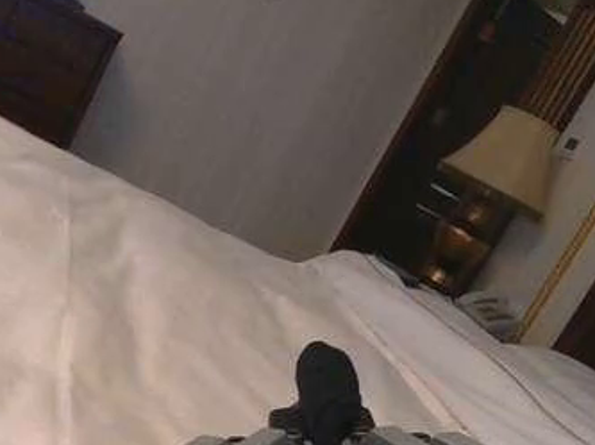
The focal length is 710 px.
Of point (436, 15) and point (565, 183), is the latter farther from the camera? Return JSON.
Answer:
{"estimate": false}
distance from camera to point (276, 9)? I need it in m. Return JSON.
Answer:
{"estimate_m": 3.49}
distance camera point (259, 134)
I need it in m. Return JSON.
Answer:
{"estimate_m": 3.66}
Is point (472, 301) farther from the camera than point (392, 92), or is it the other way around? Return JSON.
Answer:
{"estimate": "point (392, 92)"}
How far away does point (431, 68) sit from the point where this was shot? I need it in m. Return JSON.
Answer:
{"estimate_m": 3.83}
How far does point (472, 301) sit from point (259, 134)? I need it in m. Return JSON.
Answer:
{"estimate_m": 1.63}
